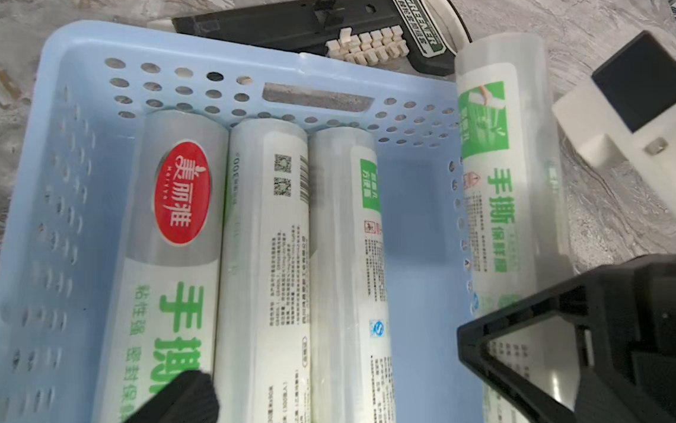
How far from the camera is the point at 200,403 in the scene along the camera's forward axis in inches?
3.99

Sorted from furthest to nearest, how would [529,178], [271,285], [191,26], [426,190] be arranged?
[426,190] > [191,26] > [271,285] > [529,178]

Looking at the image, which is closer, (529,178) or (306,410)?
(529,178)

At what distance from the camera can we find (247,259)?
9.18 inches

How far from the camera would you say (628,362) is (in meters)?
0.117

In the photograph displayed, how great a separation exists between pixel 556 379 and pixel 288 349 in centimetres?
13.3

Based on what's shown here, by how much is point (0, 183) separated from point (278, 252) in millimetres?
150

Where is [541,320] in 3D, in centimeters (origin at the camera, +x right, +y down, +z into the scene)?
(8.0, 4.0, 15.0)

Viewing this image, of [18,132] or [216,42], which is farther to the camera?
[18,132]

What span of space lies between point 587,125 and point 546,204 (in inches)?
1.59

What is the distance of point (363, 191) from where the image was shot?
26.0 centimetres

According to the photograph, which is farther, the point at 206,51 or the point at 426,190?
the point at 426,190

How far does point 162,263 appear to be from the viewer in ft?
0.718

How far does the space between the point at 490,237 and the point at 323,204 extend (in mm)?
109

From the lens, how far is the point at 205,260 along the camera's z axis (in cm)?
22.8

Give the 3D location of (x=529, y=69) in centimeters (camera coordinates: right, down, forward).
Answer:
(9.5, -6.6, 18.2)

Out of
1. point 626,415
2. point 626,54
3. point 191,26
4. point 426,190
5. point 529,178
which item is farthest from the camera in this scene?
point 426,190

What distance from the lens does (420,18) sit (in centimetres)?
36.1

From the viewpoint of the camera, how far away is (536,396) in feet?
0.494

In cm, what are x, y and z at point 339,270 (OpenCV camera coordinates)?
(0.3, 3.2, 24.7)

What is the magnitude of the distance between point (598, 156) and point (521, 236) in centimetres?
4.7

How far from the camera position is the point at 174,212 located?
226 mm

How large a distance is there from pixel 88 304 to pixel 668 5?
878 millimetres
